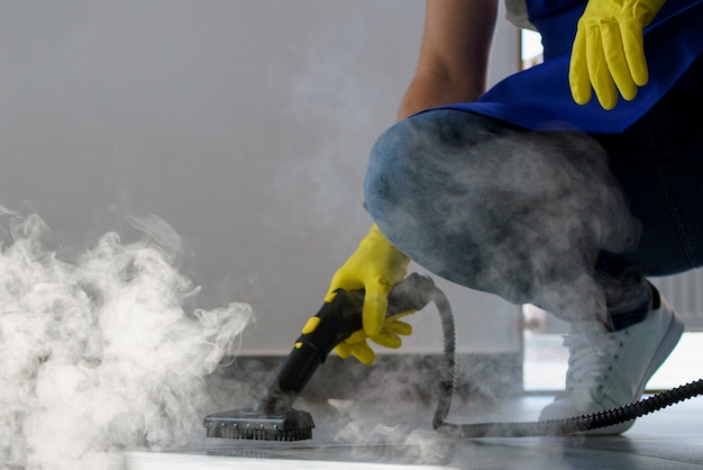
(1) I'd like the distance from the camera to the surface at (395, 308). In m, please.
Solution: About 1.73 m.
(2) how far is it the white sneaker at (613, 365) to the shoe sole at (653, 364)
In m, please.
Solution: About 0.09 m.
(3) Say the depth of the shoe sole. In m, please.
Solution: About 1.77 m.
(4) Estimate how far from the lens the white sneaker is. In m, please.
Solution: About 1.70 m.
